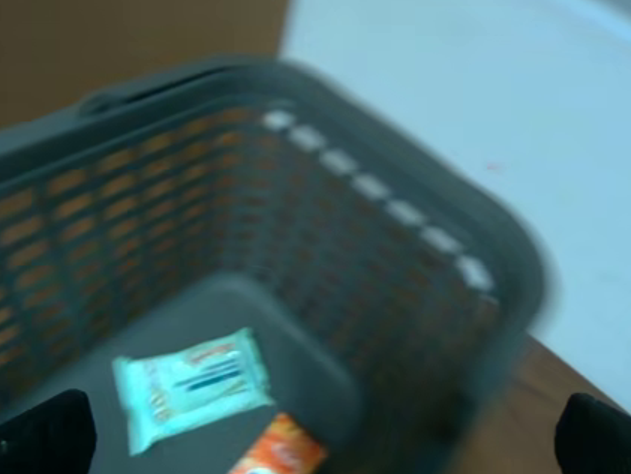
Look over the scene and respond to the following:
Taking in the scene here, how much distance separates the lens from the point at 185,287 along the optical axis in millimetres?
513

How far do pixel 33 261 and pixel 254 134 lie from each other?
19.7 cm

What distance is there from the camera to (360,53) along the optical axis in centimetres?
63.9

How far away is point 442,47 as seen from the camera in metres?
0.560

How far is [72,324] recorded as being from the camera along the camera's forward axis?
407mm

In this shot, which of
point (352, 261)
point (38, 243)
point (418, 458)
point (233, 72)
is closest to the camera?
point (418, 458)

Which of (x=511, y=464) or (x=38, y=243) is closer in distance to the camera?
(x=38, y=243)

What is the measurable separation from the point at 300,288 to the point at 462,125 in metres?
0.282

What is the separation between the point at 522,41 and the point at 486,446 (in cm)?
43.3

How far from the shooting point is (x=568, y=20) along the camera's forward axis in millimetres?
466

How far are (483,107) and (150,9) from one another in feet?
1.245

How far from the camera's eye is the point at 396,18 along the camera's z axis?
584 millimetres

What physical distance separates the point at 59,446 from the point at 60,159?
258mm

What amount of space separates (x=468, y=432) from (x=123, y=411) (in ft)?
1.058

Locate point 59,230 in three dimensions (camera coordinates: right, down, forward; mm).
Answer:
(-177, -4, 338)

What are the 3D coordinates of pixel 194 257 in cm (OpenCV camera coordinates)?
(-12.2, 2.1, 49.4)

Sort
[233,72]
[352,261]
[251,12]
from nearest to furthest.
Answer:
[233,72], [352,261], [251,12]

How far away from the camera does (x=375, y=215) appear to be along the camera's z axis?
0.397m

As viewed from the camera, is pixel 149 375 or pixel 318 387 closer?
pixel 149 375

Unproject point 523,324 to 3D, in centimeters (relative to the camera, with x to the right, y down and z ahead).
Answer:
(12.2, 5.1, 28.0)

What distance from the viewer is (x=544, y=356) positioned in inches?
24.62

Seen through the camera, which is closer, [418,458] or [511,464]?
[418,458]

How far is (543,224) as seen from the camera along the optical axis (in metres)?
0.571
